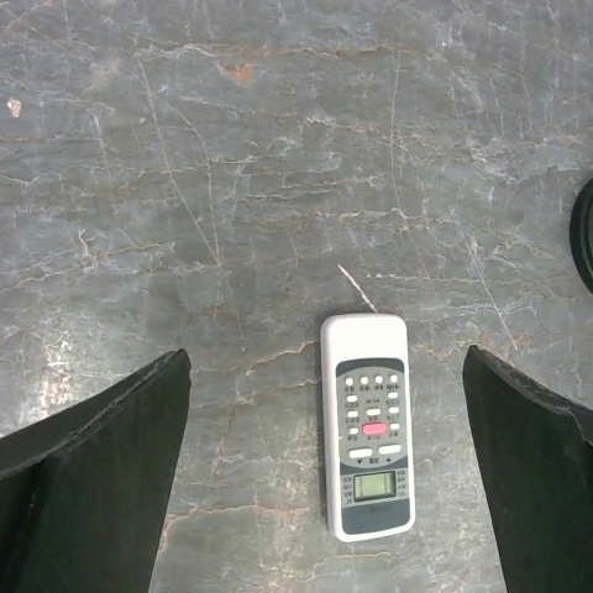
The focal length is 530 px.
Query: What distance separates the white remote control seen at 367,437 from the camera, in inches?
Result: I'd say 12.5 in.
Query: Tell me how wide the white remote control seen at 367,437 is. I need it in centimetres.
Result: About 5.3 cm, judging by the image.
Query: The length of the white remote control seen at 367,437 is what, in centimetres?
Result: I make the white remote control seen at 367,437 about 13.3 cm.
